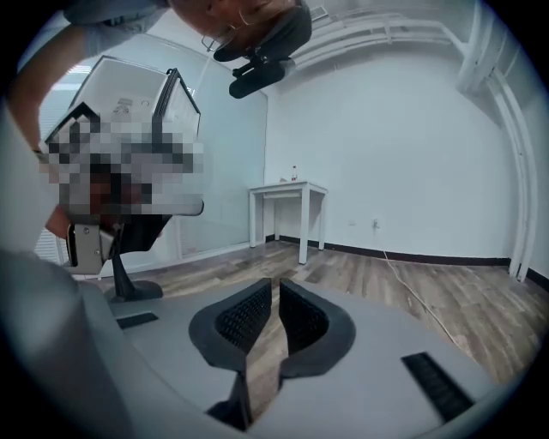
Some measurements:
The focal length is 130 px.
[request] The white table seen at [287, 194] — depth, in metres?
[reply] I'd say 1.29 m.
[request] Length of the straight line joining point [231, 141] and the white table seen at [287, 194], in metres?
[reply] Looks like 0.91 m.
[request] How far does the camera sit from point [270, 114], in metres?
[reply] I'd estimate 1.79 m.
